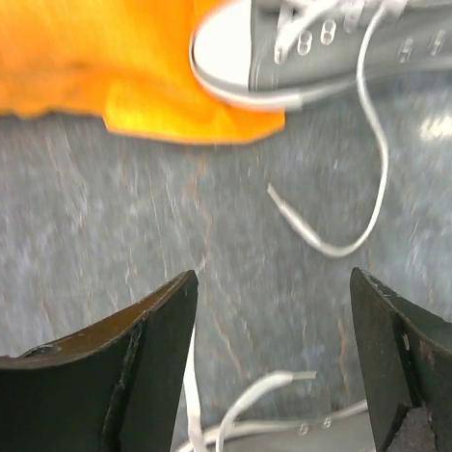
What's the approach distance from the fingertips to the shoe at <262, 53> in m? Number only.
0.172
What's the approach distance from the fingertips to the white toe cap in m? Number only.
0.191
How much do the fingers need to go left or right to get in line with the shoe at <262, 53> in m? Number only. Positive means right.
-0.008
